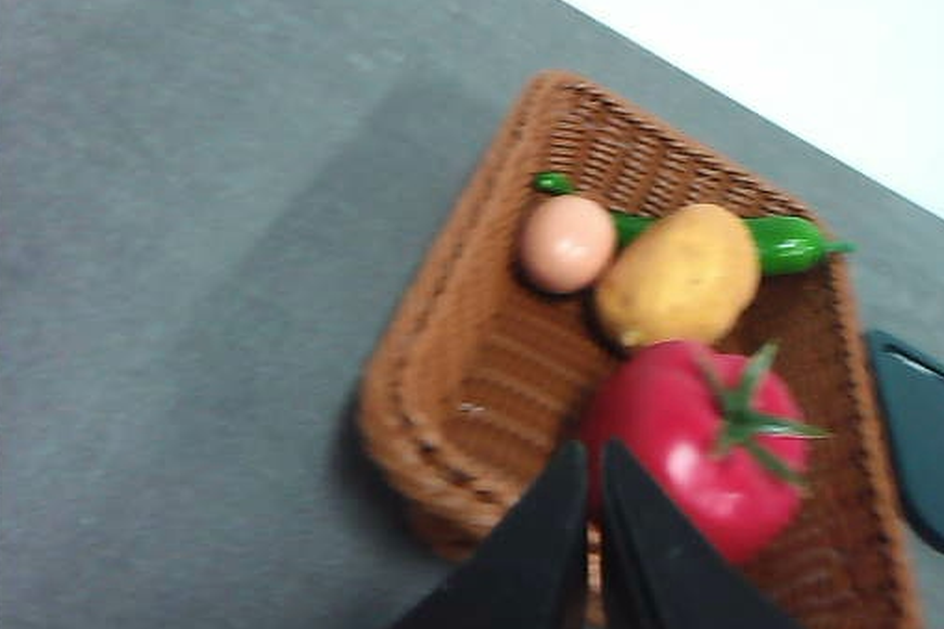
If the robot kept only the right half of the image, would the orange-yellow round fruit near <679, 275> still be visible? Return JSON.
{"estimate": "yes"}
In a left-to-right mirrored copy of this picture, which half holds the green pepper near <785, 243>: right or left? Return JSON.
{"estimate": "left"}
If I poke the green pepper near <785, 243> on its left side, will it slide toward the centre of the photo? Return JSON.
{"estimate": "no"}
